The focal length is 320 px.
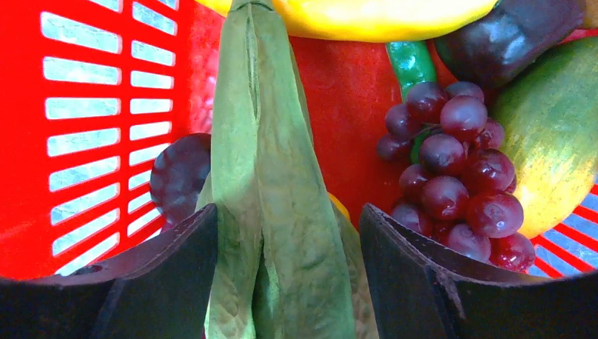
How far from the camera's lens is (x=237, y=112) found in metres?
0.130

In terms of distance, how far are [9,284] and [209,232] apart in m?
0.079

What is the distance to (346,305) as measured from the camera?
0.119 metres

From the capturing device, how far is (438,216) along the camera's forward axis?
0.492 feet

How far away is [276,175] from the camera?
0.123m

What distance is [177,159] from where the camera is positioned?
171 millimetres

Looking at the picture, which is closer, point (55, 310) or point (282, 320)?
point (55, 310)

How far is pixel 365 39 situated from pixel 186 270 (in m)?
0.141

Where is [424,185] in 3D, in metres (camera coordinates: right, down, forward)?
(0.062, 0.008, 0.159)

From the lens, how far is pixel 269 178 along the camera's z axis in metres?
0.121

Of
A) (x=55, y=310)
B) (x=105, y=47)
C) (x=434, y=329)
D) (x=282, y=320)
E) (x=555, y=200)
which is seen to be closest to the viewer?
(x=55, y=310)

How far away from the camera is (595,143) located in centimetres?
16.0

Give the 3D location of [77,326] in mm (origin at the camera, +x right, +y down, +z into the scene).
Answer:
(-36, 26, 51)

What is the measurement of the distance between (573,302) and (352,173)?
0.583ft

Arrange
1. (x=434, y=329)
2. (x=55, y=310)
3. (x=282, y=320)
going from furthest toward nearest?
1. (x=282, y=320)
2. (x=434, y=329)
3. (x=55, y=310)

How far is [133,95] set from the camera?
0.545ft

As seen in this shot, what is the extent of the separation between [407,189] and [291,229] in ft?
0.253

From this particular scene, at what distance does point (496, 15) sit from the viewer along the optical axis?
0.149m

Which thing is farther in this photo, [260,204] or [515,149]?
[515,149]

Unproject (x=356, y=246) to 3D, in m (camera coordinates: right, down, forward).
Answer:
(0.025, 0.034, 0.139)

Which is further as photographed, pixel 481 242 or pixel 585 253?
pixel 585 253

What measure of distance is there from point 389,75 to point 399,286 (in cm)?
14.8

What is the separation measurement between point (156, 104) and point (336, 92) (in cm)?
11.0
